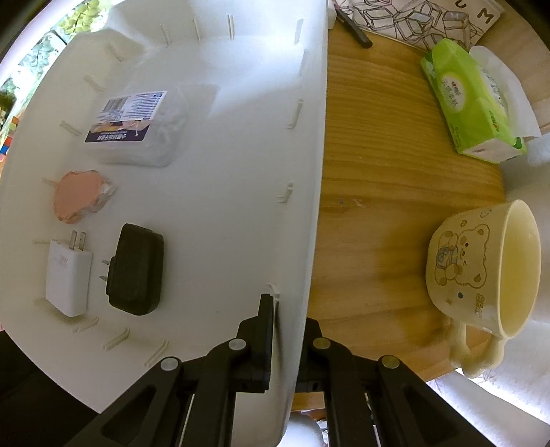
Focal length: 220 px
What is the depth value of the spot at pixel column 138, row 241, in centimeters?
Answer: 13.2 centimeters.
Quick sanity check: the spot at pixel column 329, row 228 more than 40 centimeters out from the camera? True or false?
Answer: False.
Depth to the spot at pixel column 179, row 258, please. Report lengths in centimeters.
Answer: 14.2 centimeters.
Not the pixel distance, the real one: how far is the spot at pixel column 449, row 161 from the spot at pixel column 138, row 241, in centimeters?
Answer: 31.5 centimeters.
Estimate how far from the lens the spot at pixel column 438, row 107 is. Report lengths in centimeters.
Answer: 20.3 centimeters.
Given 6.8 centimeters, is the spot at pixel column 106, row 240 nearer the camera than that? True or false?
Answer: False.
